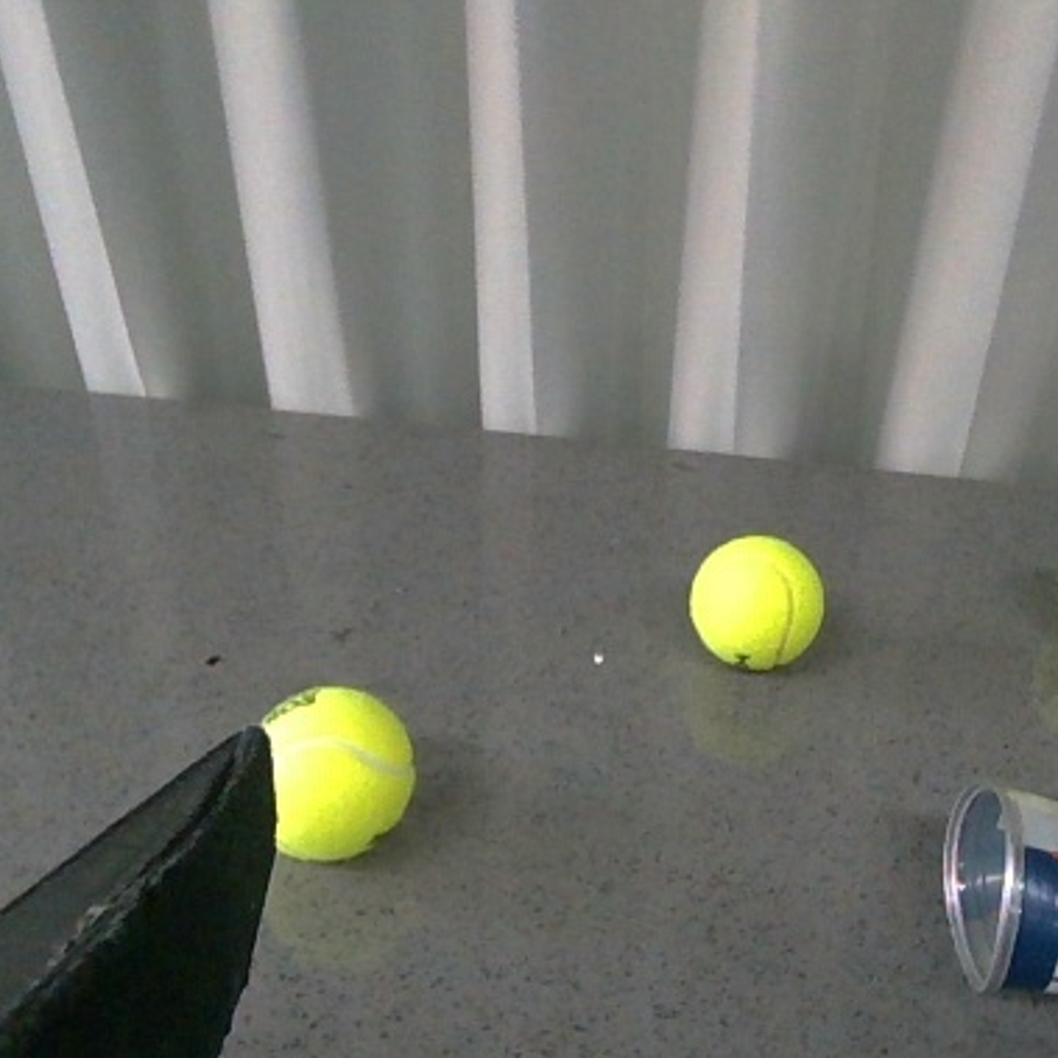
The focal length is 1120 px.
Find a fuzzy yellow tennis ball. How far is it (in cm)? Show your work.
Pixel: (760, 590)
Opposite edges: (690, 602), (822, 602)
Size in the image = 822 - 690 = 132 px
True size ~ 6.4 cm
Depth = focal length * true size / size in the image = 1120 * 6.4 / 132 = 54.3 cm
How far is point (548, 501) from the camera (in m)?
0.708
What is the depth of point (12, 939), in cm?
7.2
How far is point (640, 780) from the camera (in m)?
0.495
